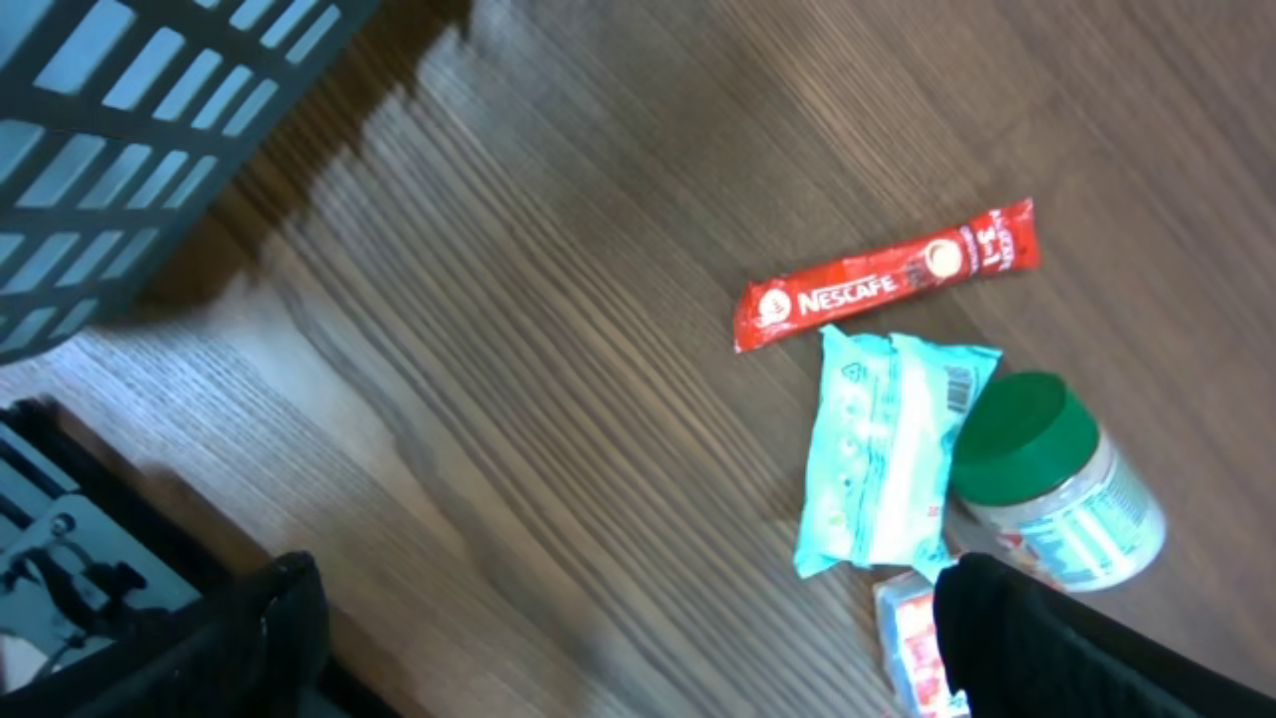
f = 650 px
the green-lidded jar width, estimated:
6.2 cm
